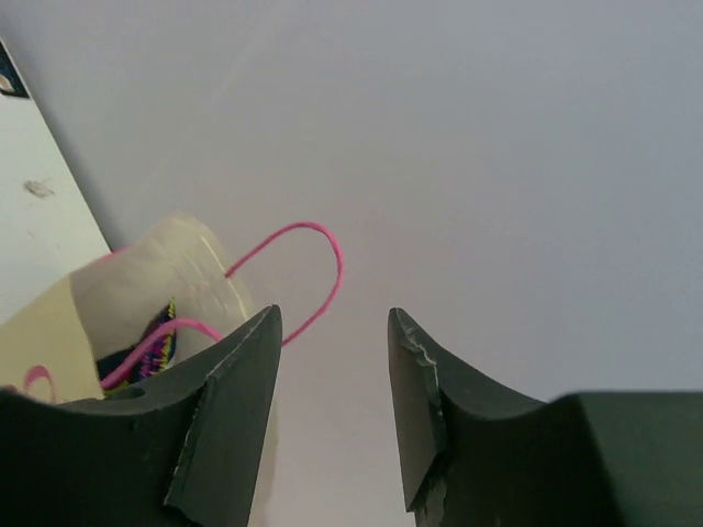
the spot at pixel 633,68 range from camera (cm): 28.0
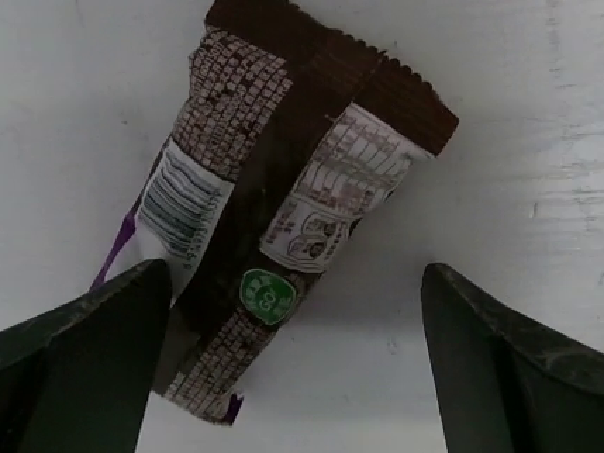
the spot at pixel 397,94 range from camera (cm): 12.3
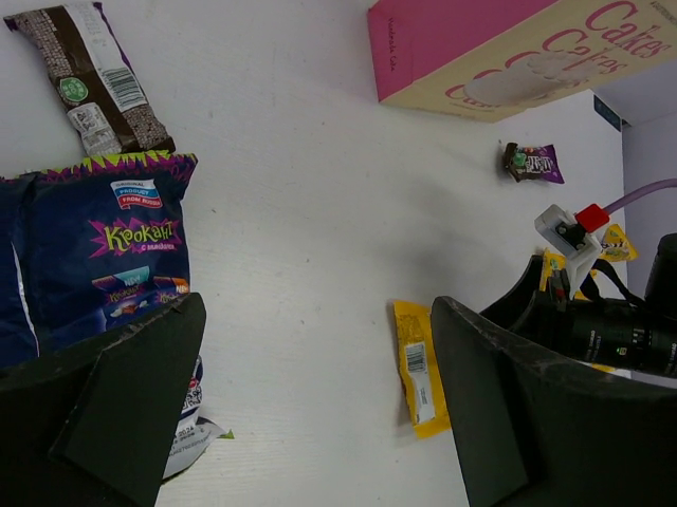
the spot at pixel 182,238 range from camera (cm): 27.8
